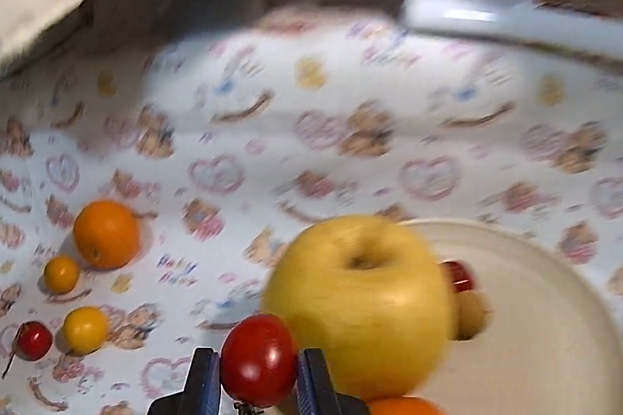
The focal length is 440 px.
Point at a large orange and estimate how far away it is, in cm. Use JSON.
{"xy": [105, 232], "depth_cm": 29.5}
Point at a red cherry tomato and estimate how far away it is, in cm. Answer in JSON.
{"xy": [259, 357], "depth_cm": 12.1}
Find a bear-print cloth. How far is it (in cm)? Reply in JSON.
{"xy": [267, 167], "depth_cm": 26.7}
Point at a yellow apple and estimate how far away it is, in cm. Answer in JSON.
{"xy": [358, 290], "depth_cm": 16.0}
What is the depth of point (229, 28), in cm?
24.5
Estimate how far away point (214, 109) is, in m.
0.248
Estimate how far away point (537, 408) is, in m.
0.178
